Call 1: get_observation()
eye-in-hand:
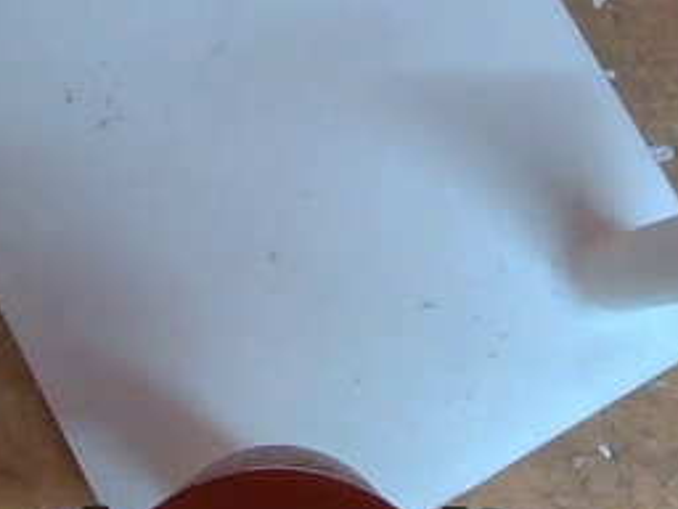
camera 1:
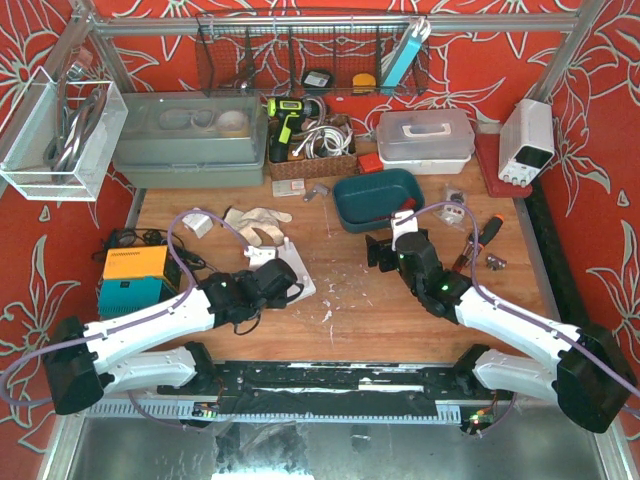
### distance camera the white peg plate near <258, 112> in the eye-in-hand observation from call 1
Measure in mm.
193 millimetres

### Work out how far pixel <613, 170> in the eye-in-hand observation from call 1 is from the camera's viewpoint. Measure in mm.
201 millimetres

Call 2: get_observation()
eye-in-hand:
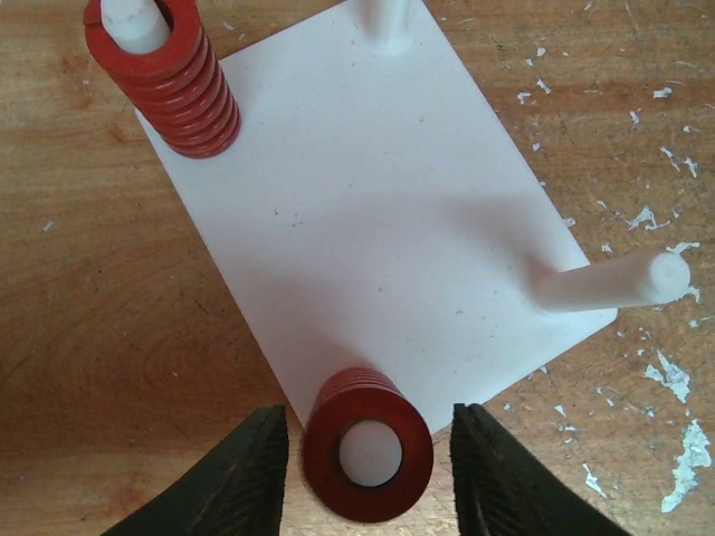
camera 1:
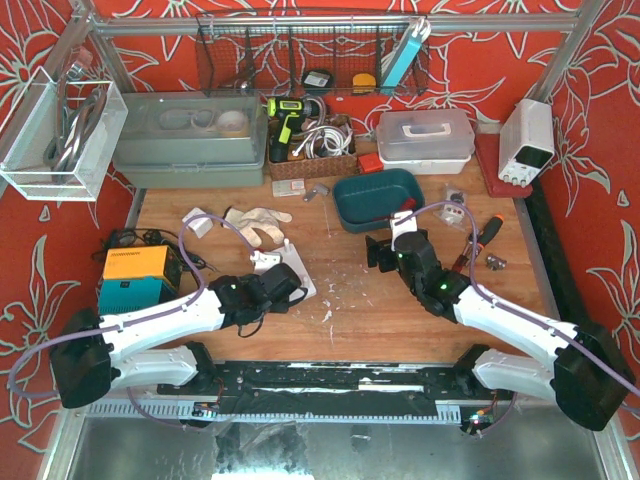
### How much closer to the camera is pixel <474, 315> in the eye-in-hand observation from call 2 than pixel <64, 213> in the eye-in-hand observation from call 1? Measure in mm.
27 millimetres

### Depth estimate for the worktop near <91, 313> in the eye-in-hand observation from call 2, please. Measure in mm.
165 millimetres

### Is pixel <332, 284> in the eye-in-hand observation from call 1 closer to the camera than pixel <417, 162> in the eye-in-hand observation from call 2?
nope

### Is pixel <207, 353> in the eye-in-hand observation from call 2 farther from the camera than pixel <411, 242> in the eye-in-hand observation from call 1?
nope

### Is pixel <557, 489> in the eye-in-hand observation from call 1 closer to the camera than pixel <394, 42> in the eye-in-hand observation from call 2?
nope

